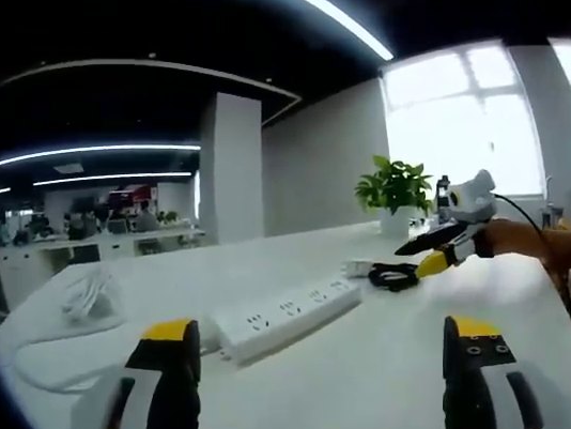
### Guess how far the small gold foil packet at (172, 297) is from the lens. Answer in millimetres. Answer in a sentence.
I can't tell, because I don't see any small gold foil packet.

### is there a big white desk here
Return a boolean.
True

